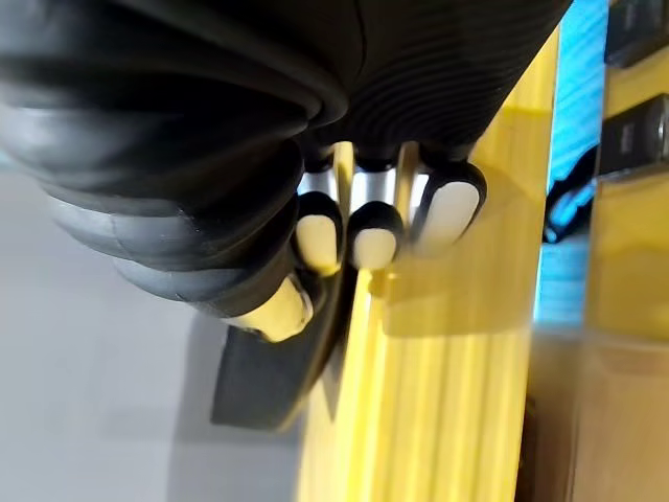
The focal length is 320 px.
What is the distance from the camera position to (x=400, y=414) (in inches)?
5.16

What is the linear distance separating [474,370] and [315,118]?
124mm

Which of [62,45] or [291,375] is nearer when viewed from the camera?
[62,45]

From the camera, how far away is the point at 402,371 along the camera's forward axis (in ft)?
0.43

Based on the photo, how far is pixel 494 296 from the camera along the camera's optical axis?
0.14 meters

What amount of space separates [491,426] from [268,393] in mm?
103

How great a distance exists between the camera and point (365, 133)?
90 mm

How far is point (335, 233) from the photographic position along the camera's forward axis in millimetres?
111

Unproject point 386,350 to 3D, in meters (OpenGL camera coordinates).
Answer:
(0.024, -0.034, -0.130)

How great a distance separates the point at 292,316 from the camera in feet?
0.35

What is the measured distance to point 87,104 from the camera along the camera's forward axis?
0.04 meters

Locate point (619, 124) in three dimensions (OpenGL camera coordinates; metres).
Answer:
(0.447, 0.216, -0.487)

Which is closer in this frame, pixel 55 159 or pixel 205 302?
pixel 55 159

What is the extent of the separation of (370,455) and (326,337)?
0.171ft

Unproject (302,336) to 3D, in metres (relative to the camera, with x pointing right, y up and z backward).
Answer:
(-0.012, -0.033, -0.151)

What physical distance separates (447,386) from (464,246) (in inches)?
2.35

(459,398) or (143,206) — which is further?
(459,398)

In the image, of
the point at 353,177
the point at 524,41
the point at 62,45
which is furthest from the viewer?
the point at 353,177

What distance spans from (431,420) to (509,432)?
3.8 centimetres

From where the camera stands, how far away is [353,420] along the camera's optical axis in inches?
5.38

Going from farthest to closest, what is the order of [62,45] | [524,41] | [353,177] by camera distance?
[353,177] → [524,41] → [62,45]

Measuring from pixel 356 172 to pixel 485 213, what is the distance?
0.210ft

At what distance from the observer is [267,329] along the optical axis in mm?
104
